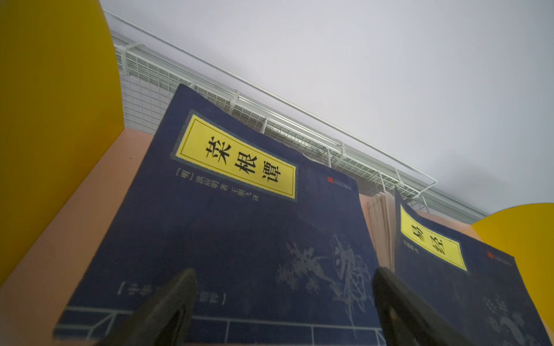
Tell me the sideways offset of the navy book at (x=231, y=208) relative to the end effector. Report lengths in cm. Round it. Number only. Count right as positive.
Answer: -3
find the forward offset of the yellow label at (x=208, y=147) from the fingertips along the gripper's pointing direction
Report lengths in cm. Round it. Number only.
Answer: 7
Does the yellow label at (x=208, y=147) appear on the left or right relative to the tool tip?
Answer: left
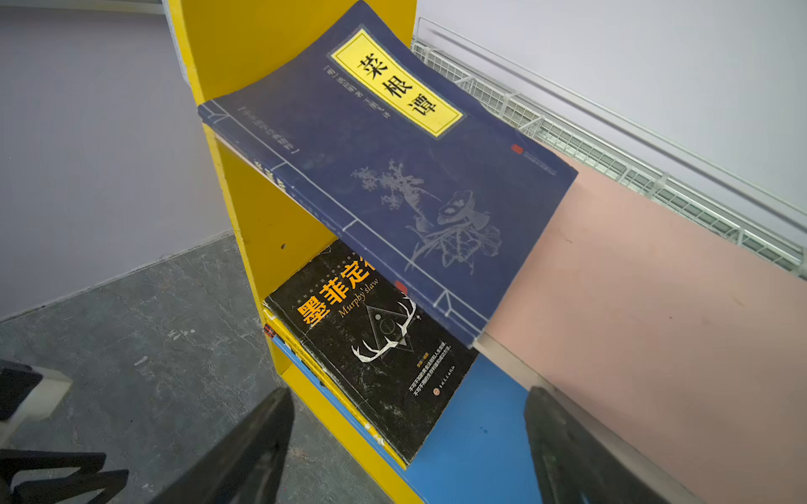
Tell me the sideways offset of the yellow label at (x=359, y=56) relative to the end effector. Report lengths in cm. Round it. Number only. Use signs: + is right.
Answer: -3
find the forward offset of the black book at (x=393, y=361) from the fingertips along the gripper's pointing direction
Report lengths in cm. Round it. Number only.
Answer: 15
Does the black book at (x=393, y=361) appear on the left or right relative to the tool tip?
Answer: left
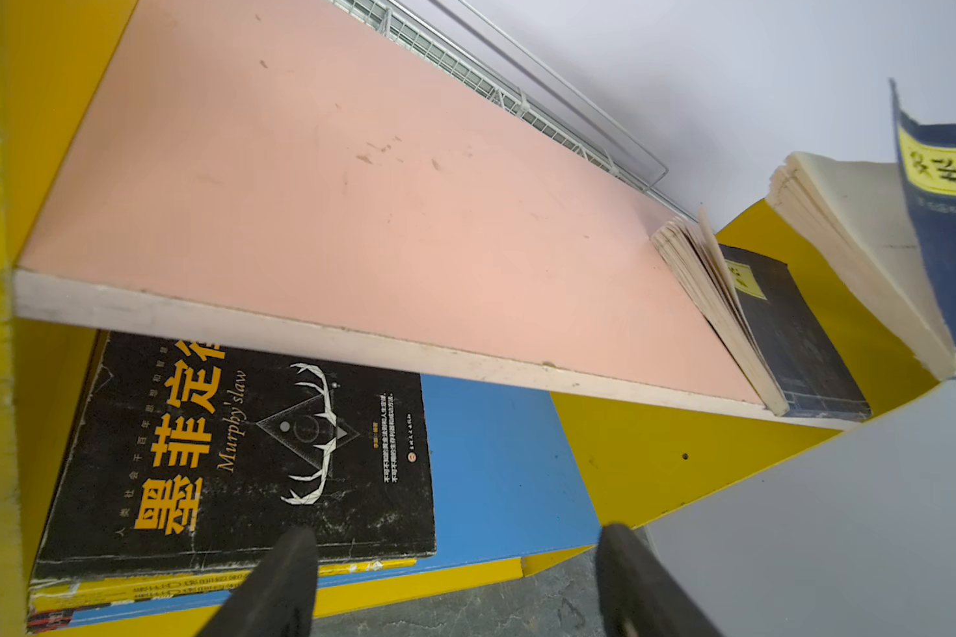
Tell me the sideways offset of the yellow label at (x=945, y=171) relative to the end effector. Report lengths in cm. Round it. Number only. Count right as positive.
Answer: 26
find the forward offset of the yellow label at (x=945, y=171) from the fingertips along the gripper's pointing direction
Report lengths in cm. Round it. Number only.
Answer: 17
Does the pink board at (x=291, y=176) appear on the left or right relative to the tool tip?
Answer: left
